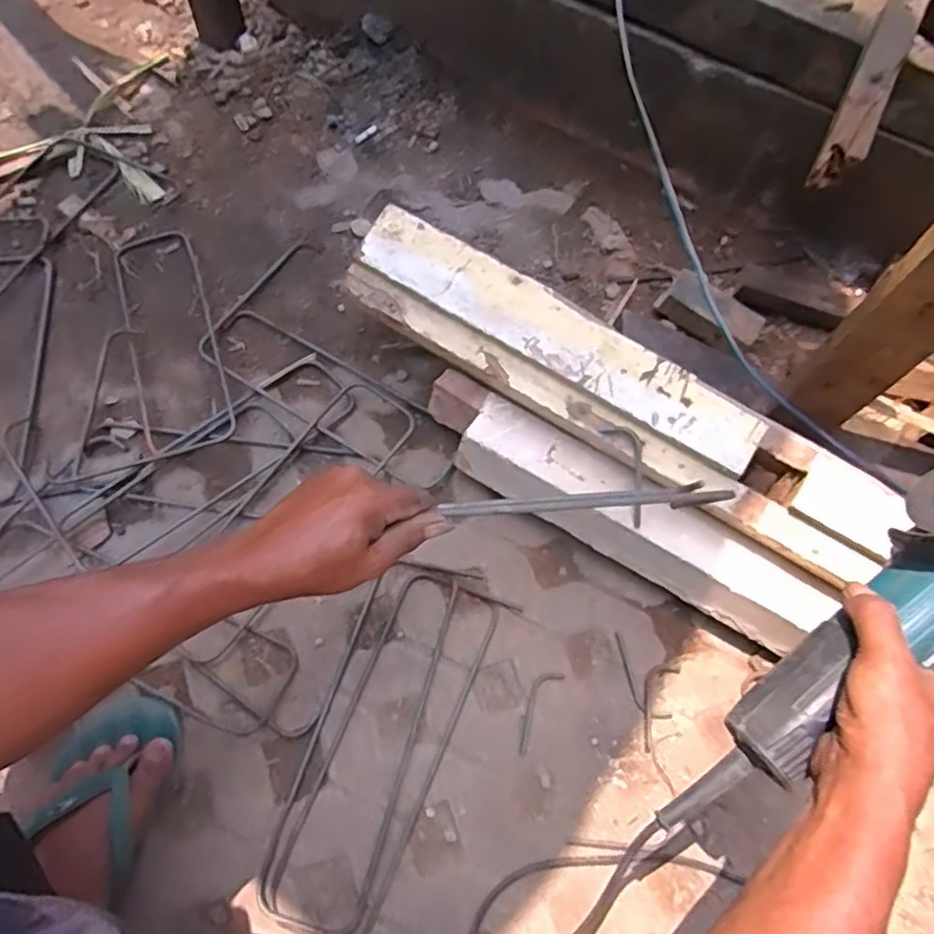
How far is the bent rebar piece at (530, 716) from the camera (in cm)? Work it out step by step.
Opposite edges: (560, 672), (518, 754)
Actual span ~ 9.6 cm
Apparent span = sqrt((560 - 518)**2 + (754 - 672)**2) = 92 px
Focal length ~ 660 px
Depth = focal length * actual span / apparent span = 660 * 9.6 / 92 = 68.9 cm
